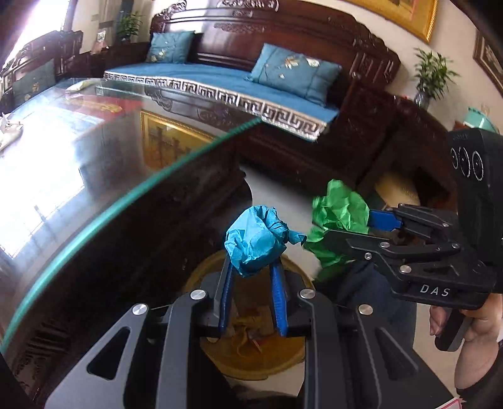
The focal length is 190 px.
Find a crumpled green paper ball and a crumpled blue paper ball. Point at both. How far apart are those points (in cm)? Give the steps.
Crumpled green paper ball: at (339, 214), depth ≈ 15.0 cm
Crumpled blue paper ball: at (256, 241), depth ≈ 10.3 cm
Difference in the image plane ≈ 7.2 cm
Depth difference = 15.0 − 10.3 = 4.7 cm
Distance = √(difference in the image plane² + depth difference²) = √(7.2² + 4.7²) = 8.6 cm
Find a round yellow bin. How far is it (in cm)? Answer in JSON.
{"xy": [239, 368], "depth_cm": 26.8}
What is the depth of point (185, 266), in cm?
32.8
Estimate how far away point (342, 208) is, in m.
0.151
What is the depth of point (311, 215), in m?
0.922
